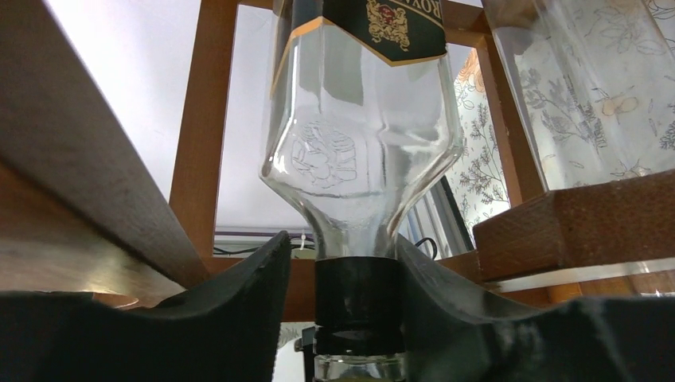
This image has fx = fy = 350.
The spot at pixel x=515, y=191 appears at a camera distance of 22.5 cm.
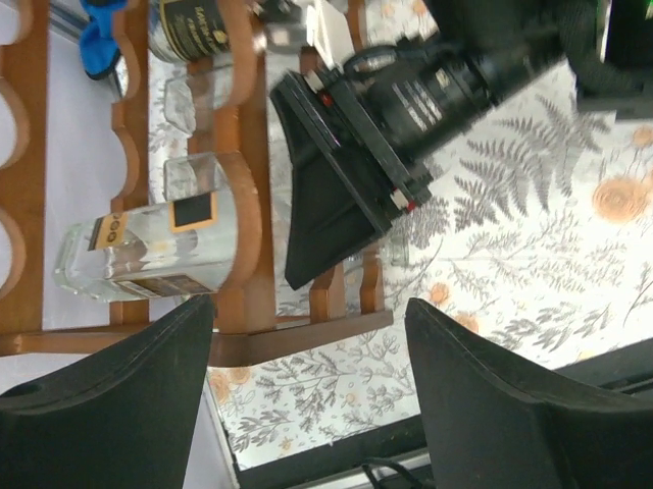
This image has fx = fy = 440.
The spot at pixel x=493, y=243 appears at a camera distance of 41.8 cm.
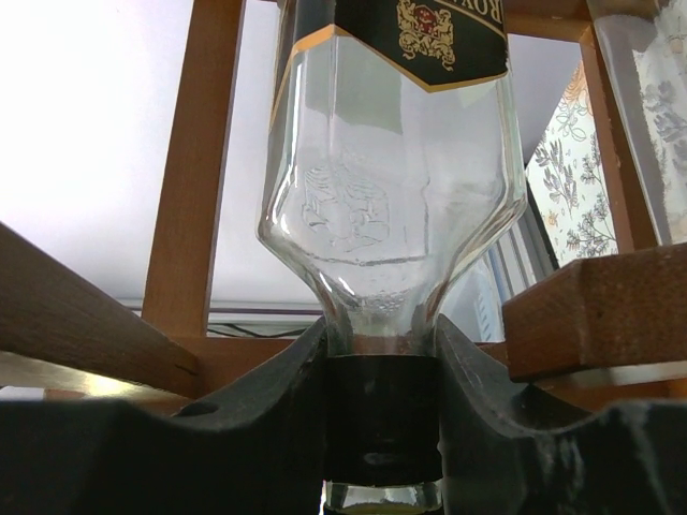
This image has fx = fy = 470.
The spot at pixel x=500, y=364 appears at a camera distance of 9.5 cm.
